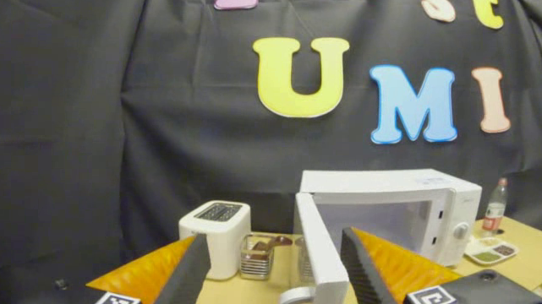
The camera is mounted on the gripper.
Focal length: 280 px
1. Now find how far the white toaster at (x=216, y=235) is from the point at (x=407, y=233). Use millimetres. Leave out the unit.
493
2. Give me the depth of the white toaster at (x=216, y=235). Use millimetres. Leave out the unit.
572
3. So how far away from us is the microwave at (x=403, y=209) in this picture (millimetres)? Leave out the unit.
656
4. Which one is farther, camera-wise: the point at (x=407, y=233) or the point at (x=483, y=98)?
point at (x=483, y=98)
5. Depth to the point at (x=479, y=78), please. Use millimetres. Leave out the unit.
885
